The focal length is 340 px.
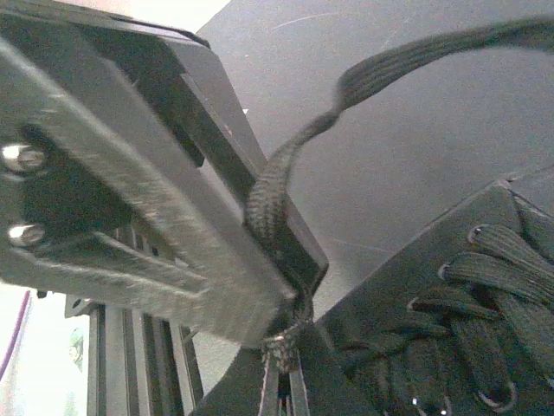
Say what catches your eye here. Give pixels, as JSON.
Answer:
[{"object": "lace", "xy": [281, 178]}]

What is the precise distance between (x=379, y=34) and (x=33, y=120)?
0.855 ft

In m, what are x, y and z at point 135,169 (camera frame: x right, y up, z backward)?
(-0.026, 0.008, -0.064)

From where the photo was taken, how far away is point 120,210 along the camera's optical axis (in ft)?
0.329

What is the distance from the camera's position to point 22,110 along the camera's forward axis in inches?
2.55

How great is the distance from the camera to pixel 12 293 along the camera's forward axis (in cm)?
38.3

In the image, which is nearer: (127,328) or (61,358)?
(127,328)

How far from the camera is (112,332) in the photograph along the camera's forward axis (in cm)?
25.8

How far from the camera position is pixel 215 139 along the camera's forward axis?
0.094 m

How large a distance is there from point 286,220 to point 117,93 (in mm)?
46

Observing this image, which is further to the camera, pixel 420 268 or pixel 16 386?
pixel 16 386

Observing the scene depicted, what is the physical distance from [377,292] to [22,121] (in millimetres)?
120

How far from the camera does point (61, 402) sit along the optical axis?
0.818 ft

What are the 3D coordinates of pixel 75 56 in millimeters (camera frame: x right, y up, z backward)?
(-40, 31, -67)

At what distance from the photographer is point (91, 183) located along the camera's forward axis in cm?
8.7

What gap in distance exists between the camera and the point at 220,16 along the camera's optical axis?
46.0 cm

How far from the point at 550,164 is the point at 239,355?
6.44 inches

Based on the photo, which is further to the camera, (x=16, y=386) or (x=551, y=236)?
(x=16, y=386)
